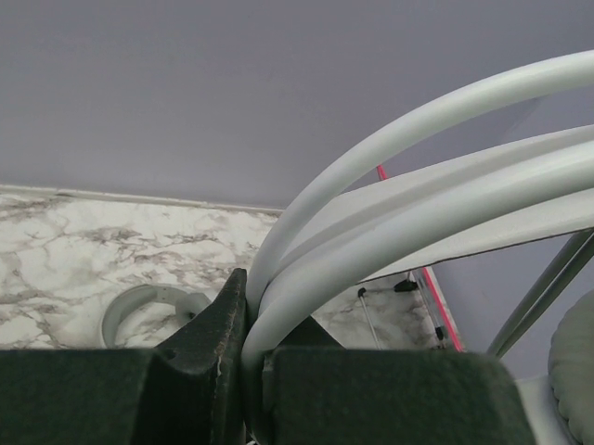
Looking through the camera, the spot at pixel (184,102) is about 24.8 in away.
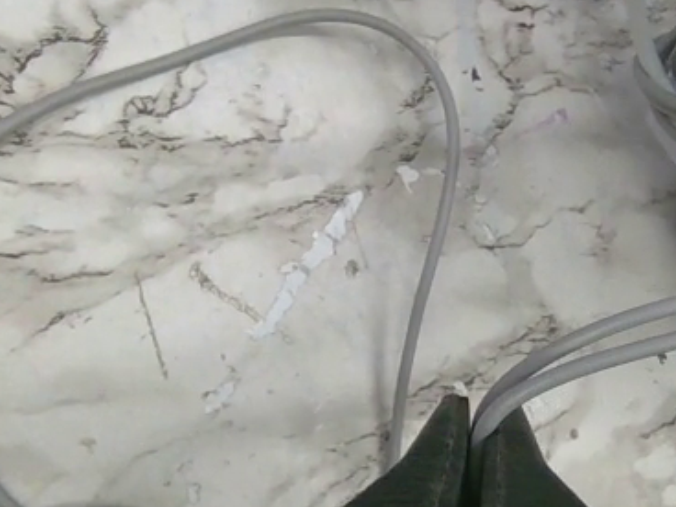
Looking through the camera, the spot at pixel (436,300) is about 11.1 in away.
